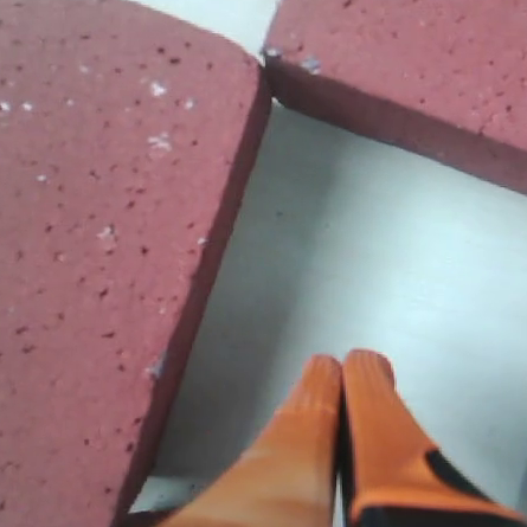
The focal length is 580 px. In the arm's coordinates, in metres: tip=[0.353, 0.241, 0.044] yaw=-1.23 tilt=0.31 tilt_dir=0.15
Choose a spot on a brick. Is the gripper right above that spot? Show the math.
Brick: pixel (119, 117)
Where the gripper would land: (331, 332)
Offset right in the picture ≈ -0.050 m
Offset up in the picture ≈ 0.057 m
Picture right, in the arm's axes = (cos(yaw), sin(yaw)) = (cos(-1.23), sin(-1.23)) = (0.334, -0.942)
Picture up, in the arm's axes = (-sin(yaw), cos(yaw)) = (0.942, 0.334)
Move = offset right * picture right + offset up * picture up = -0.050 * (0.334, -0.942) + 0.057 * (0.942, 0.334) = (0.037, 0.066) m
New position = tip + move = (0.353, 0.241) + (0.037, 0.066) = (0.390, 0.307) m
Distance to move = sqrt(0.037^2 + 0.066^2) = 0.076 m
Lined up (within 0.02 m)? 0.076 >= 0.02, so no
